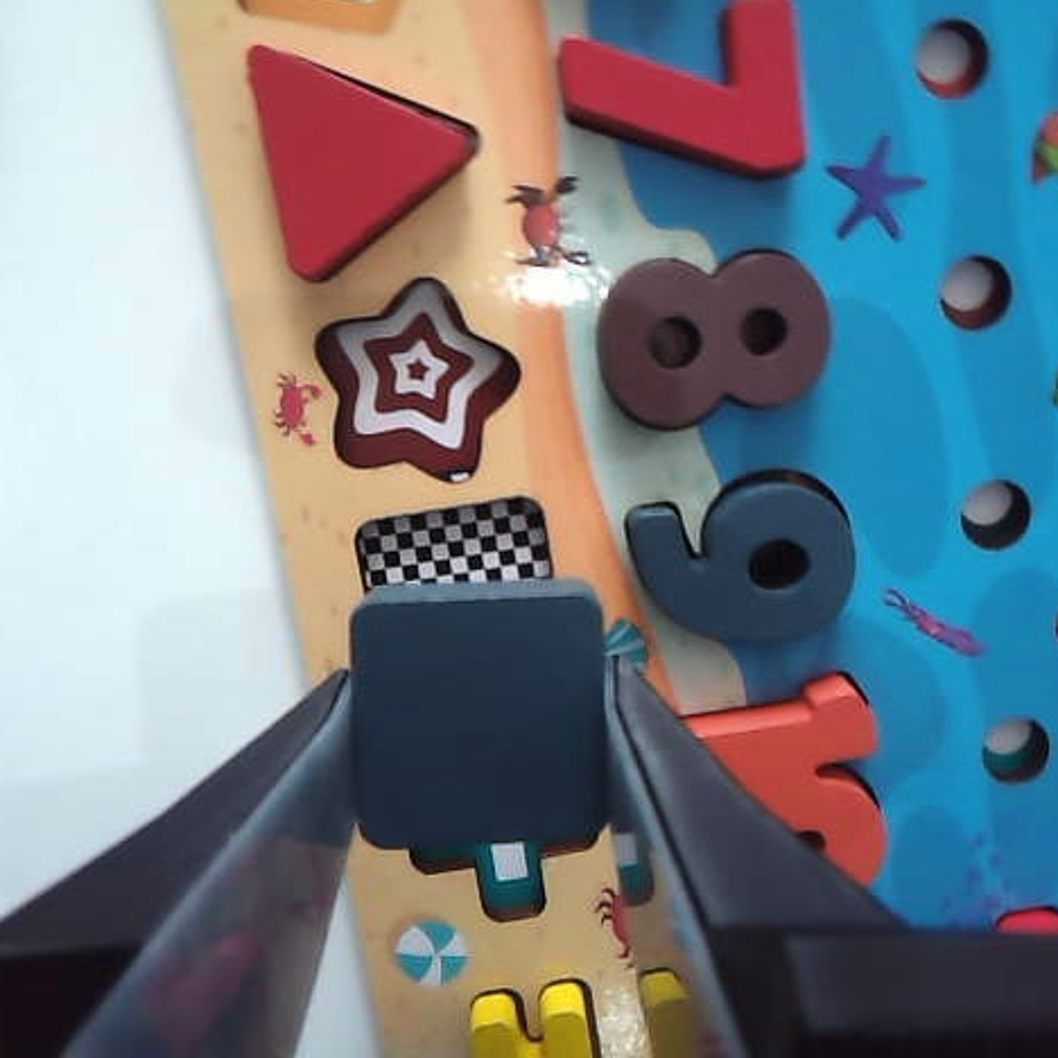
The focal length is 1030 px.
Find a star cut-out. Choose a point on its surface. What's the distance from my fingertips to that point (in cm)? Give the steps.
Where the fingertips would meet: at (480, 694), depth ≈ 13.7 cm
Star cut-out: at (426, 419), depth ≈ 18.3 cm
Forward = object depth - fingertip depth = 18.3 - 13.7 = 4.6 cm
Right of the fingertips ≈ -1.3 cm
Down from the fingertips ≈ -4.1 cm
Distance = sqrt(forward^2 + right^2 + down^2) = sqrt(4.6^2 + (-1.3)^2 + (-4.1)^2) = 6.3 cm
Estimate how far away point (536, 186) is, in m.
0.173
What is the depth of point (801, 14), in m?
0.170
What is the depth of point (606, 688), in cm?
12.8
